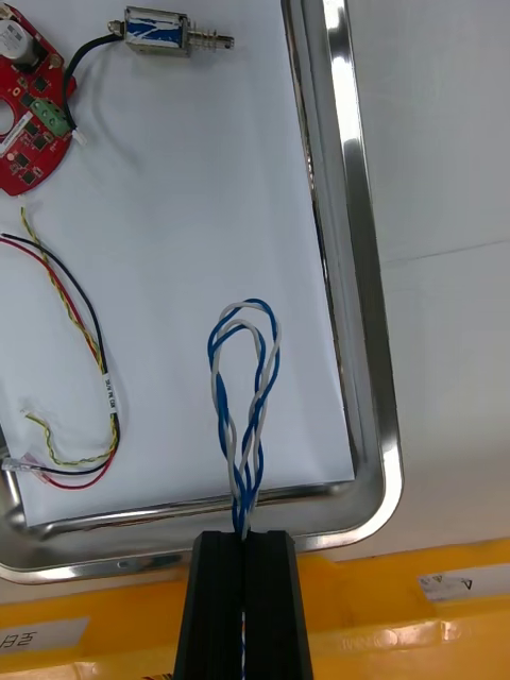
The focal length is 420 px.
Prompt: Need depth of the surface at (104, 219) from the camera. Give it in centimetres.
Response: 23 centimetres from the camera.

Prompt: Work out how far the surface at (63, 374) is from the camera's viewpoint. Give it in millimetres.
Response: It's 250 millimetres away.

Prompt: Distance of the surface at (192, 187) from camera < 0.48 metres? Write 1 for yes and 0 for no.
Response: 1

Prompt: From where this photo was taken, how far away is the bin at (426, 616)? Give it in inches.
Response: The bin at (426, 616) sits about 8 inches away.

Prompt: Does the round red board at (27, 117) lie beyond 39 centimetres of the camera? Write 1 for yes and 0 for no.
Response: 0

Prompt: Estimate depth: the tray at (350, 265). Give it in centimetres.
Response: It's 21 centimetres away.

